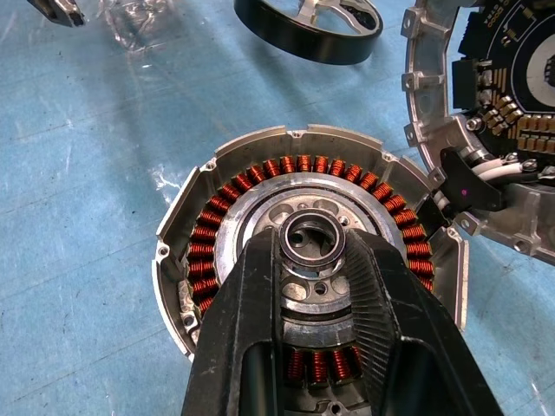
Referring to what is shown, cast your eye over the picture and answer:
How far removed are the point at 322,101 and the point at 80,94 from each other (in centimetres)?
13.4

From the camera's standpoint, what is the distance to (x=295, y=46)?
16.8 cm

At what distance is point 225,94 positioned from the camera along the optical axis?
0.619ft

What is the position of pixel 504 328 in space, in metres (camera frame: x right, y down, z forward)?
(0.083, 0.043, 0.121)

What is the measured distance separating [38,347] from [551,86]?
6.66 inches

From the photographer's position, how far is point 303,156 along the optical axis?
124 millimetres

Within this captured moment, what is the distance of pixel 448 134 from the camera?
0.10 m

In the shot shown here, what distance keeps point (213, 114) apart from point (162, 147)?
0.106 ft

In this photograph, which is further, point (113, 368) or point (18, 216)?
point (18, 216)

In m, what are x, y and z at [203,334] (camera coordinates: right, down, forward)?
(-0.013, 0.023, 0.063)

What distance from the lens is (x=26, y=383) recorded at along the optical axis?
0.11 m

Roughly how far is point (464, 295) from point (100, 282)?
0.412 feet

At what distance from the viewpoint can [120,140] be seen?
0.17 m

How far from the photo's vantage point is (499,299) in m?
0.13

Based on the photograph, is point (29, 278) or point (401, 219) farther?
point (29, 278)

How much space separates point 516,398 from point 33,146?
0.23 metres

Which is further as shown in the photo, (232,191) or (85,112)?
(85,112)

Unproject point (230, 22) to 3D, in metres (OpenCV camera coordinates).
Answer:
(-0.028, -0.123, 0.225)

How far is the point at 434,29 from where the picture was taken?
0.10 metres

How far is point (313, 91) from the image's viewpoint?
0.19 meters

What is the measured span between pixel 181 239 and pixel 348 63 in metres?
0.14

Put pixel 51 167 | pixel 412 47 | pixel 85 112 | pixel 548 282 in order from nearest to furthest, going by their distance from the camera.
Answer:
pixel 412 47, pixel 548 282, pixel 51 167, pixel 85 112

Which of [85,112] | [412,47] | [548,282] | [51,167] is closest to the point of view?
[412,47]
